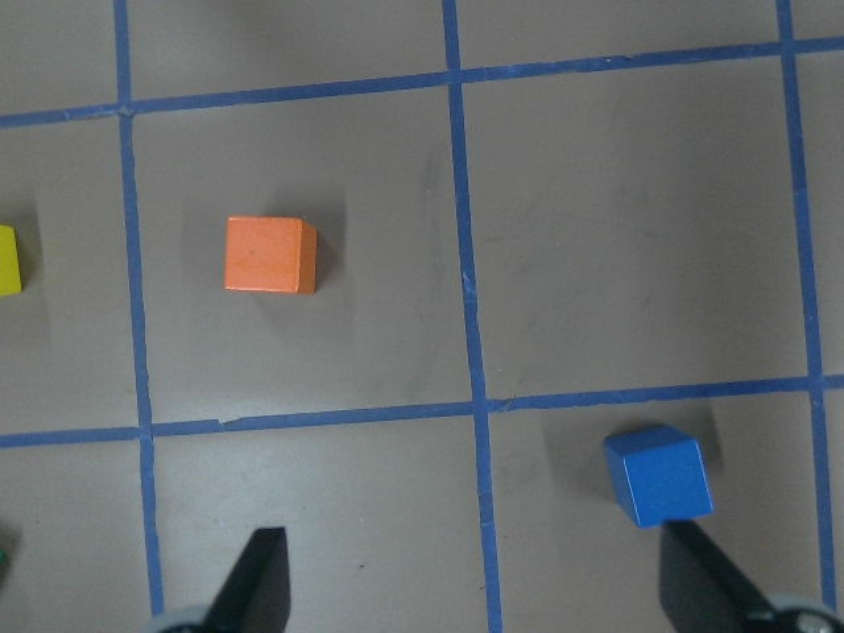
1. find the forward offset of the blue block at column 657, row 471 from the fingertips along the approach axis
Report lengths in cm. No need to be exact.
Looks like 22 cm.
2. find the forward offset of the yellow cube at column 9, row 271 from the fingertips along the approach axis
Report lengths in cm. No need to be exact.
Looks like 29 cm.
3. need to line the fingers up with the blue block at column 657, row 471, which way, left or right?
I'm going with right.
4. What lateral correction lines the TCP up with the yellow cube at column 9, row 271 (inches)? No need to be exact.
From here, 12 in left.
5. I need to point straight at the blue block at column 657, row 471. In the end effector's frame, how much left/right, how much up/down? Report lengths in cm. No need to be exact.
Go 13 cm right and 6 cm down.
